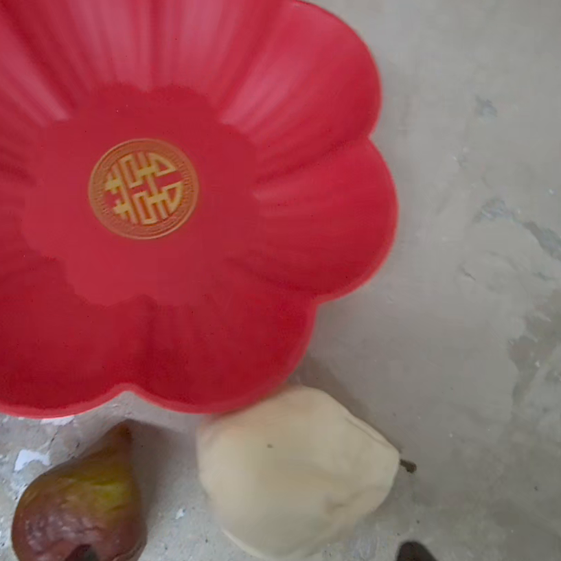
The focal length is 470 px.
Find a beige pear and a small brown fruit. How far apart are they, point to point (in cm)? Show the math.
Beige pear: pixel (296, 466), depth ≈ 17.5 cm
Small brown fruit: pixel (82, 506), depth ≈ 17.6 cm
Offset in the image plane ≈ 8.3 cm
Depth offset = 17.6 - 17.5 = 0.1 cm
Distance = √(offset in the image plane² + depth offset²) = √(8.3² + 0.1²) = 8.3 cm
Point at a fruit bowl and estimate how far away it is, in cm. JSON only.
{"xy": [114, 180], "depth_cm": 26.2}
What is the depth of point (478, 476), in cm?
24.1
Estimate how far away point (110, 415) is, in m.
0.230
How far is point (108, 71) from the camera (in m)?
0.275
